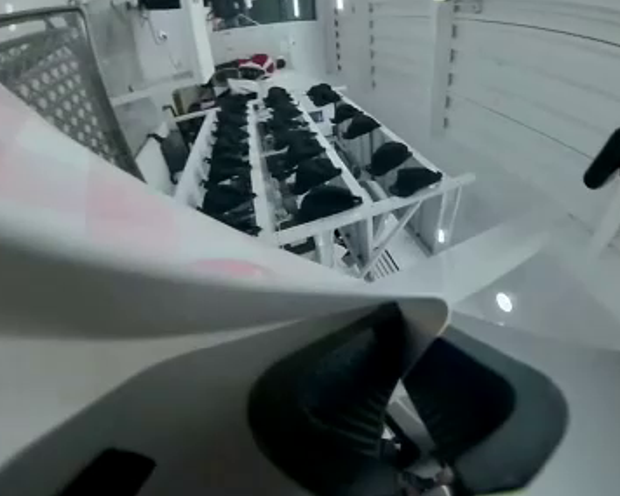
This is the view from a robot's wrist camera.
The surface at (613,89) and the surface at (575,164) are 49.8 centimeters apart.
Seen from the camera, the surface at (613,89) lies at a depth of 54.6 centimeters.
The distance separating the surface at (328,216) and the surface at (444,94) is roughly 163.5 centimeters.
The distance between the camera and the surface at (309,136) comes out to 145.2 centimeters.
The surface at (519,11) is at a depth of 77.8 centimeters.
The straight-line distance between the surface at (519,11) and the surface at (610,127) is 90.4 centimeters.
